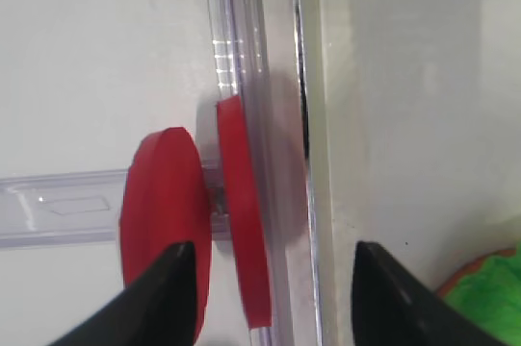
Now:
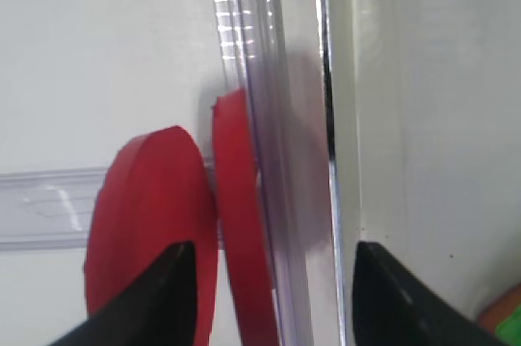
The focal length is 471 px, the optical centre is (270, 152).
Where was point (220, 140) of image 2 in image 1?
[223, 130]
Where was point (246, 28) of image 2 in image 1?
[238, 54]
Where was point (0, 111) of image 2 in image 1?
[26, 122]
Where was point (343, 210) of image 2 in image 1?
[317, 203]
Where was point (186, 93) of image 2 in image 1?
[187, 106]
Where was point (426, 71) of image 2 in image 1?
[380, 88]
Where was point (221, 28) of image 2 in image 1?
[216, 53]
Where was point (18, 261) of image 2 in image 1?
[32, 256]
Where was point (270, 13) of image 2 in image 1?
[257, 43]
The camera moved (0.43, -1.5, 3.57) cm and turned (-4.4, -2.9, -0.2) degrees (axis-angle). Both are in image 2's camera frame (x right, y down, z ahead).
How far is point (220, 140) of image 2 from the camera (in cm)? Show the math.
In image 1: (223, 130)
Lens distortion: small
Corrected for the turn = (223, 130) rotated by (4.4, 2.9, 0.2) degrees = (247, 94)
Parallax in y = 94 - 140 = -46 px
Pixels from centre = 94 - 152 = -58 px
Depth = (focal length * move down - pixels from centre * move ahead) / parallax = (471 * (-1.5) - (-58) * 3.57) / (-46) = (-706.5 - (-207.06)) / (-46) = -499.44 / (-46) = 10.9 cm
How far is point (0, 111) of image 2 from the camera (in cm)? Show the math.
In image 1: (26, 122)
Lens distortion: small
Corrected for the turn = (26, 122) rotated by (4.4, 2.9, 0.2) degrees = (54, 86)
Parallax in x = 54 - 0 = 54 px
Pixels from centre = 54 - 270 = -216 px
Depth = (focal length * move right - pixels from centre * move ahead) / parallax = (471 * 0.43 - (-216) * 3.57) / 54 = (202.53 - (-771.12)) / 54 = 973.65 / 54 = 18.0 cm
